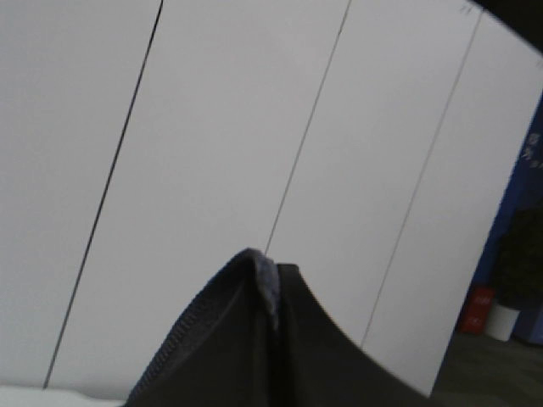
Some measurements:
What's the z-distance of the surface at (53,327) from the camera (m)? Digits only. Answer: 0.89
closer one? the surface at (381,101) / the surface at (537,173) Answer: surface at (381,101)
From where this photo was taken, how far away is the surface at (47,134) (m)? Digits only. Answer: 0.82
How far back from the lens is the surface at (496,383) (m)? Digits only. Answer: 3.72
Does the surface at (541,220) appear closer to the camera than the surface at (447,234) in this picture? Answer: no
